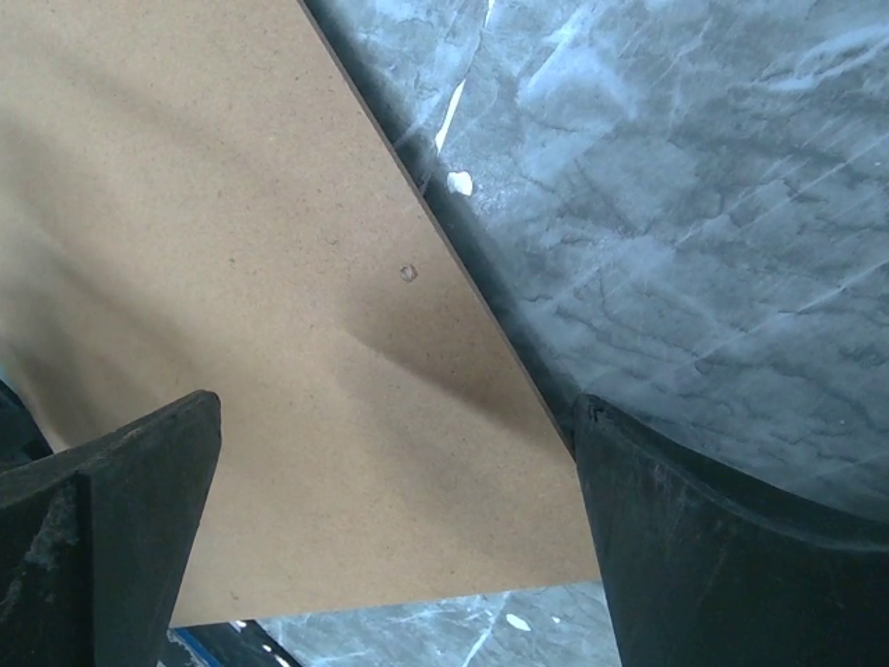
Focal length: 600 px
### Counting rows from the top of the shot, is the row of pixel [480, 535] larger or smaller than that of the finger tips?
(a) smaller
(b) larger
b

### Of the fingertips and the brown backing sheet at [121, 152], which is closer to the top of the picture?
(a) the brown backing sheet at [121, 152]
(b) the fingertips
a

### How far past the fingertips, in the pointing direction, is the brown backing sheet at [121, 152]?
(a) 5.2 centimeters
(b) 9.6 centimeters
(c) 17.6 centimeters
b

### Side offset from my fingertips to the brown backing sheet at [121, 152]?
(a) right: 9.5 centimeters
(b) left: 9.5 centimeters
b

